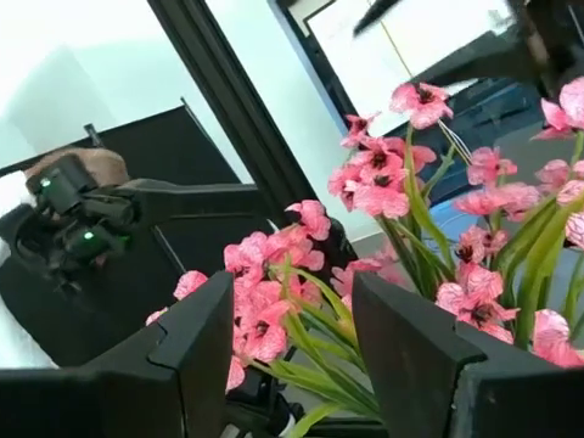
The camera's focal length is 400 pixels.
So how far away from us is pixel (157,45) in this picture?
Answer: 106.5 in
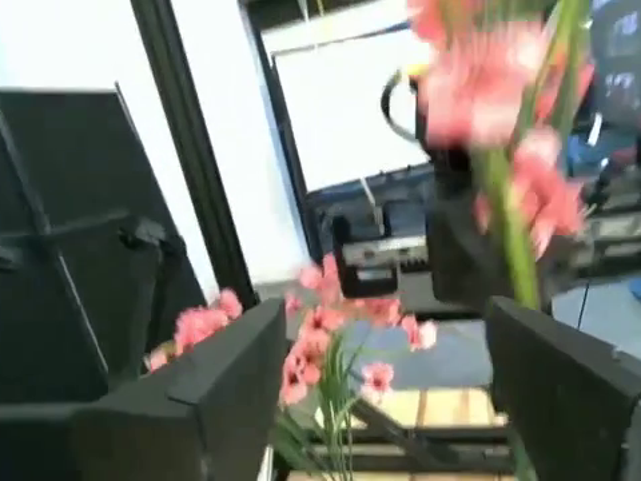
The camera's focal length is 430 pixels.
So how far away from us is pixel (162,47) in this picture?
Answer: 20.2 in
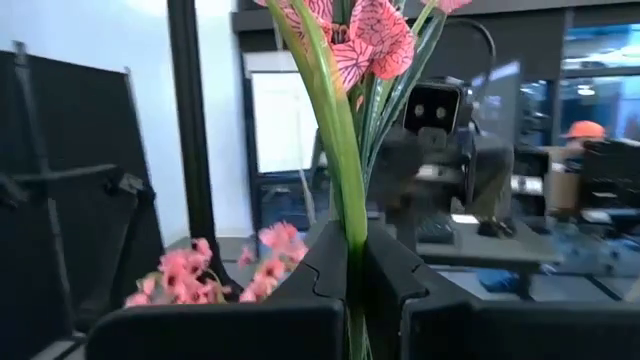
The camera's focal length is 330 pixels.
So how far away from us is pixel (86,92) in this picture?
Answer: 83.8 in
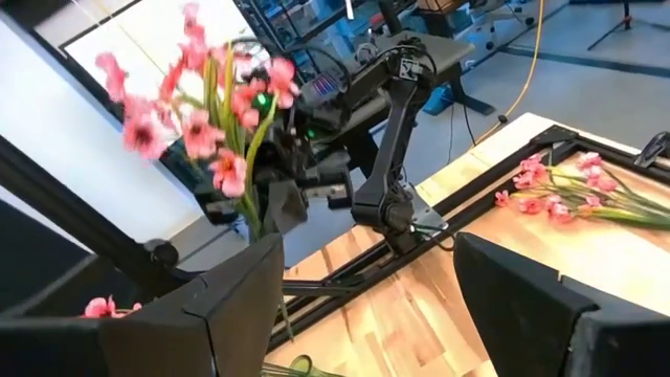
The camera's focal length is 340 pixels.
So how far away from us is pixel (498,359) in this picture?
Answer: 3.2 in
